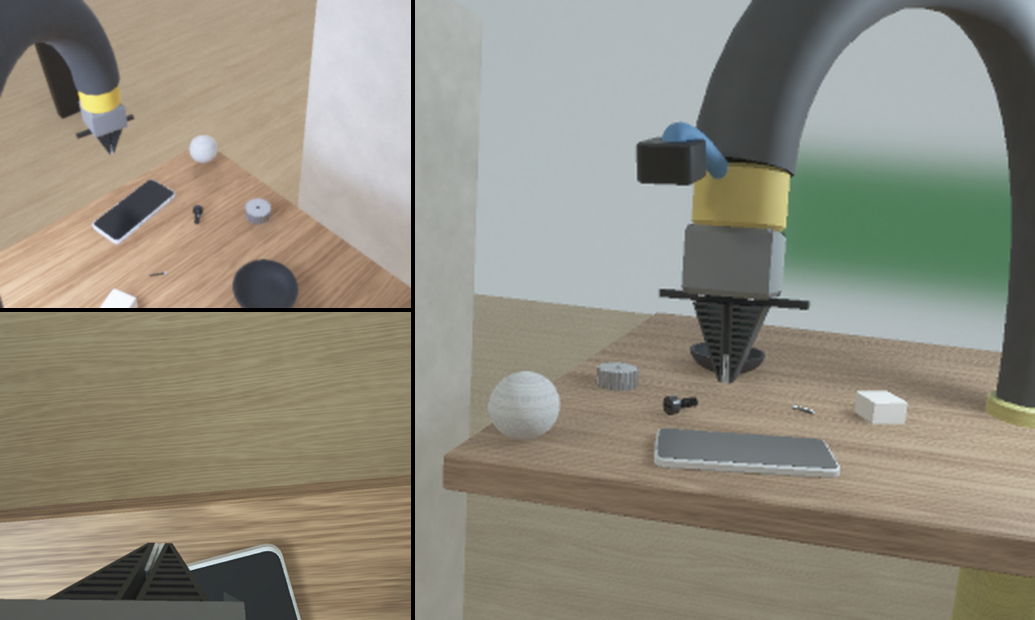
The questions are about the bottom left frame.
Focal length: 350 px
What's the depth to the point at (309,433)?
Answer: Around 929 millimetres.
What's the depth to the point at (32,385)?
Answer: Around 973 millimetres.
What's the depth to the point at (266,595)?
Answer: Around 229 millimetres.
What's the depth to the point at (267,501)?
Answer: Around 225 millimetres.
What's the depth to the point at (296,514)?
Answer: Around 225 millimetres.
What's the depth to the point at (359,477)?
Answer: Around 939 millimetres.
